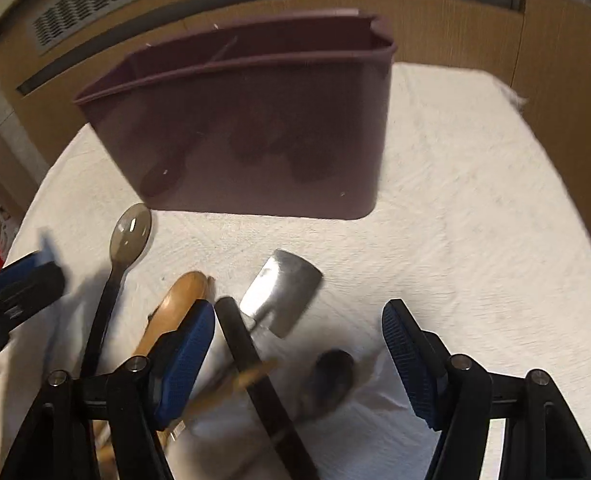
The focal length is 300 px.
The distance between the lens and the surface at <323, 406> is 0.123m.
Weighing the surface at <170, 382> against the surface at <515, 207> for camera distance, the nearer is the surface at <170, 382>.
Seen from the camera, the surface at <298, 328> lies at a depth of 0.148m.
The camera depth at the surface at <244, 426> is 0.121m.
The z-distance from the camera to the surface at <497, 327> is 0.127m.
The estimated depth of the surface at <388, 69> from the camera is 0.104m.
